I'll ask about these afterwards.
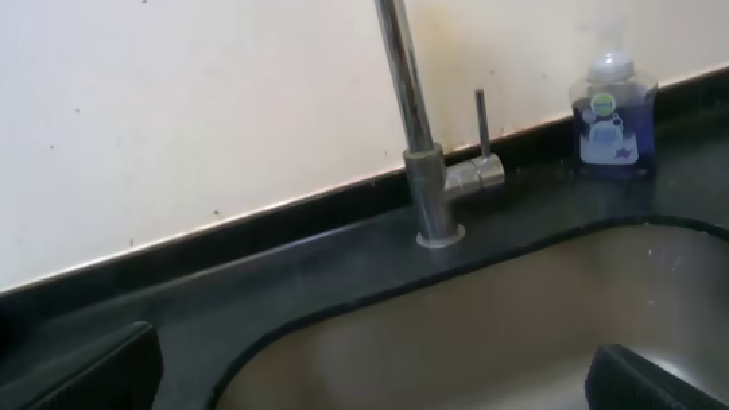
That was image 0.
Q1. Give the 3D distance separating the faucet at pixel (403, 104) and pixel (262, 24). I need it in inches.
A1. 6.7 inches

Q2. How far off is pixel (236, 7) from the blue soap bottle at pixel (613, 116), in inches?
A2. 15.3 inches

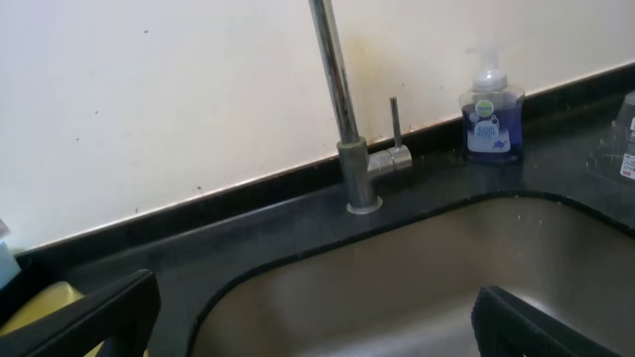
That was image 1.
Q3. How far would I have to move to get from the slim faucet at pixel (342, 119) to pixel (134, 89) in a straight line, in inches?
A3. 11.1 inches

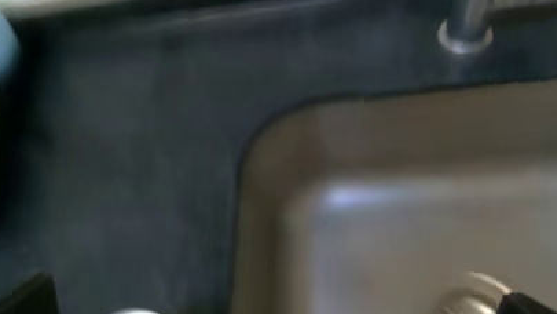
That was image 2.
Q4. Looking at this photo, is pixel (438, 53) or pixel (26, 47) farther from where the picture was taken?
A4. pixel (26, 47)

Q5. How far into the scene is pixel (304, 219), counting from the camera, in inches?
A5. 19.2 inches

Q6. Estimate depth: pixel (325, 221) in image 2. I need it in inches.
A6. 19.3 inches

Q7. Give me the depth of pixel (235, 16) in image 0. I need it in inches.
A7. 16.9 inches

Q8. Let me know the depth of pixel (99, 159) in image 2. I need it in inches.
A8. 17.1 inches

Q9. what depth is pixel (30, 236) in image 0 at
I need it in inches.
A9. 18.9 inches

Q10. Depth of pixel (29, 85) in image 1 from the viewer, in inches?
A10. 16.2 inches

